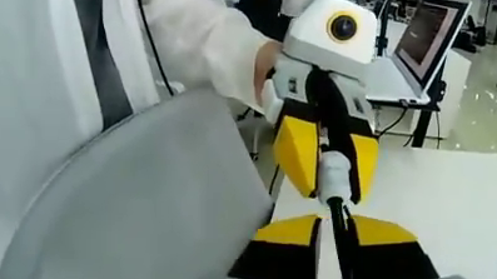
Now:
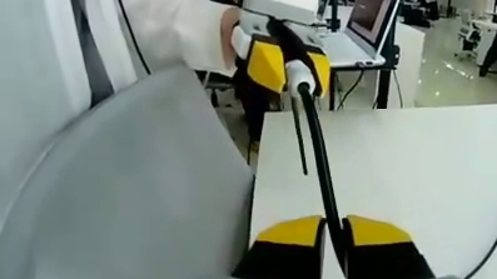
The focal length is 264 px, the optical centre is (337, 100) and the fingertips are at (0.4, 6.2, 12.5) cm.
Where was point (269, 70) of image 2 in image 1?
[296, 164]
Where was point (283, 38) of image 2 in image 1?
[324, 102]
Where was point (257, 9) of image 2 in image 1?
[298, 55]
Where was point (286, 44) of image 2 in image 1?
[325, 113]
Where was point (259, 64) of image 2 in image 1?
[286, 150]
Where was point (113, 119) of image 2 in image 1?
[131, 142]
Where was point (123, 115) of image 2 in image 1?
[140, 141]
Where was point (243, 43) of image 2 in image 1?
[273, 106]
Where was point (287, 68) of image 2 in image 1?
[320, 162]
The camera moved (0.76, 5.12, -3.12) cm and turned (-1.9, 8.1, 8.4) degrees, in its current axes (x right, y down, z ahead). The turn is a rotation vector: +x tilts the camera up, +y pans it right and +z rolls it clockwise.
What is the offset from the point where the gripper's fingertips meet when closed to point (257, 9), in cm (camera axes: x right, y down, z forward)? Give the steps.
Match in image 1: (298, 55)
Lens distortion: too large to triangulate
Depth ≈ 24.8 cm
Right of the camera ≈ -8.2 cm
Down from the camera ≈ -9.2 cm
From the fingertips = (right, down, depth) - fingertips = (-8.2, -9.2, 24.8) - (0.4, 6.2, 12.5) = (-8.6, -15.4, 12.3) cm
Between the fingers? no
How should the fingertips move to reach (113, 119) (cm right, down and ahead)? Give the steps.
Match in image 1: (131, 142)
Lens distortion: too large to triangulate
Depth ≈ 20.1 cm
Right of the camera ≈ -23.4 cm
Down from the camera ≈ 2.0 cm
From the fingertips = (right, down, depth) - fingertips = (-23.4, 2.0, 20.1) - (0.4, 6.2, 12.5) = (-23.8, -4.2, 7.6) cm
Between the fingers? no
